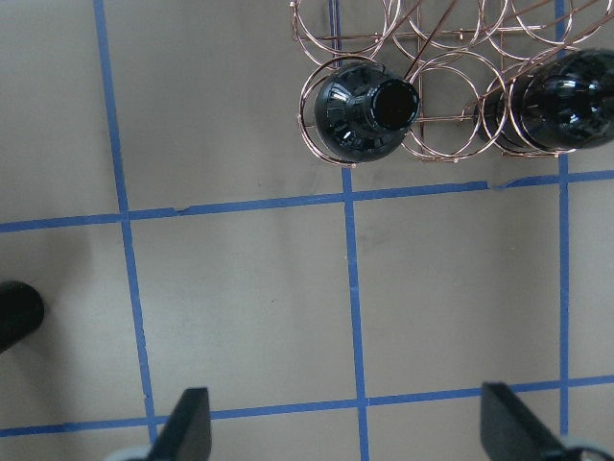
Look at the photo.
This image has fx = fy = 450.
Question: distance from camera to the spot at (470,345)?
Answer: 511 mm.

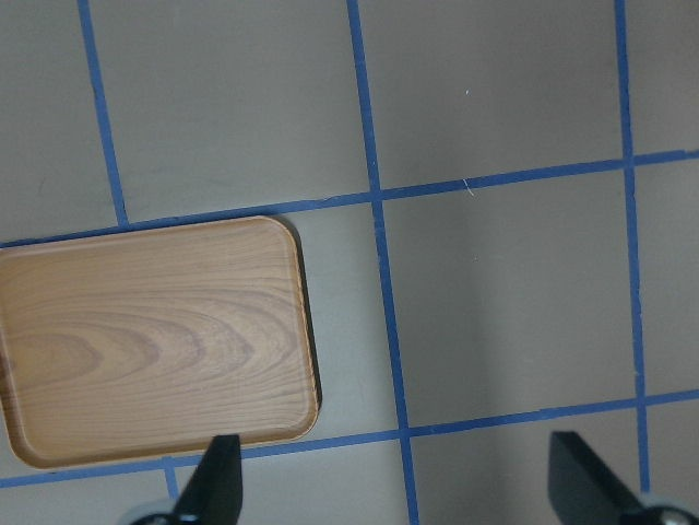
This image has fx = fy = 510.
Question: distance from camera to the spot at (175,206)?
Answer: 483 mm.

